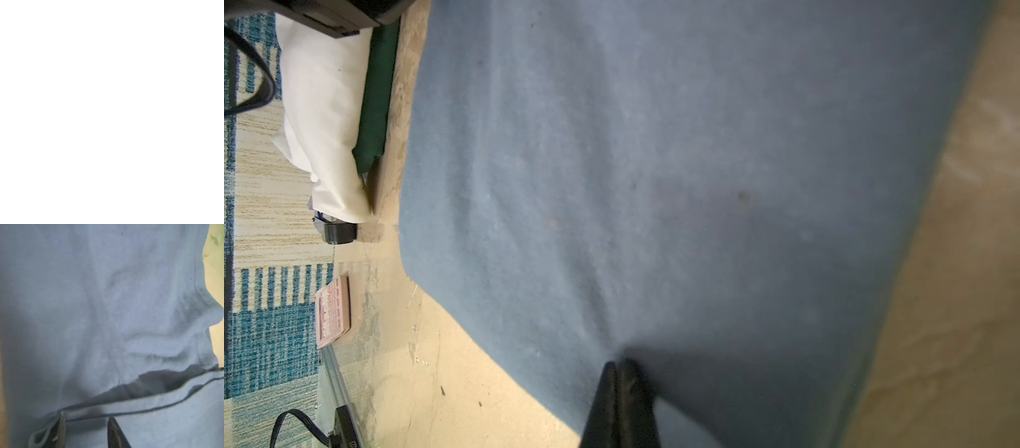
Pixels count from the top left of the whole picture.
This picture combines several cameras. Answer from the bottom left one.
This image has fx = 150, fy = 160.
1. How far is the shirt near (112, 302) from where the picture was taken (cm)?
12 centimetres from the camera.
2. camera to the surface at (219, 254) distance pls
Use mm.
The depth is 276 millimetres.
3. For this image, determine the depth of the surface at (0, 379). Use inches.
Somewhere near 3 inches.
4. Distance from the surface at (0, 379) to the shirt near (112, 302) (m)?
0.09 metres or so.
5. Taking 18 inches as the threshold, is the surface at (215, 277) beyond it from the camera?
no
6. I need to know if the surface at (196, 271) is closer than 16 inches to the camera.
yes
